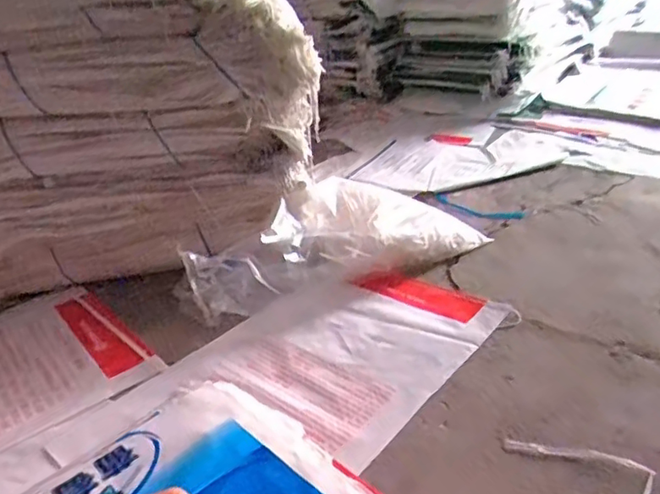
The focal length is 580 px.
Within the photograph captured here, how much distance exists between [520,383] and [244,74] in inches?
35.77

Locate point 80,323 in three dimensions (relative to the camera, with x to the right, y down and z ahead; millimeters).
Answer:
(-618, 190, 1438)

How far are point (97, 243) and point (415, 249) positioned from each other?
0.844m

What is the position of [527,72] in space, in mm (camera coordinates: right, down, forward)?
(876, -775, 2572)

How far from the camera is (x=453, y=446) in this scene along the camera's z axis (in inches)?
40.59

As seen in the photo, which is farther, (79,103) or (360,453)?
(79,103)

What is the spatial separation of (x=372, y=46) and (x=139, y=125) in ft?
5.060

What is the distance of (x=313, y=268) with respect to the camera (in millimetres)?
1480

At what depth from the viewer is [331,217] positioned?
1.549 metres

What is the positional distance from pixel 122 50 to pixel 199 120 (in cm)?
23.0

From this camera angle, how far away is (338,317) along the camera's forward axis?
138.8 cm

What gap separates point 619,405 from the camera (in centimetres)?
109.4

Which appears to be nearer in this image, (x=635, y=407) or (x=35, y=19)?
(x=635, y=407)

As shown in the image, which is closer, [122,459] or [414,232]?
[122,459]

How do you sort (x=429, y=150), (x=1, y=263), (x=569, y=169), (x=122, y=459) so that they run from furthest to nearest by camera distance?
(x=429, y=150), (x=569, y=169), (x=1, y=263), (x=122, y=459)

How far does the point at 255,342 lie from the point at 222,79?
2.027 ft

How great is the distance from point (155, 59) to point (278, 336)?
0.706 m

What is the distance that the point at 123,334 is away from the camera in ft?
4.557

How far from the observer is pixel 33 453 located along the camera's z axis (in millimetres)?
1049

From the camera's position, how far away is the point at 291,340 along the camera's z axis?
52.69 inches

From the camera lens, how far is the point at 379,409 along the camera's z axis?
3.608 feet

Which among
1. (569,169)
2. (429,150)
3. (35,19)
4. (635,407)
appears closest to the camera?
(635,407)

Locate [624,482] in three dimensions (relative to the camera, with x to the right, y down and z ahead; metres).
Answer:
(0.471, 0.377, 0.927)
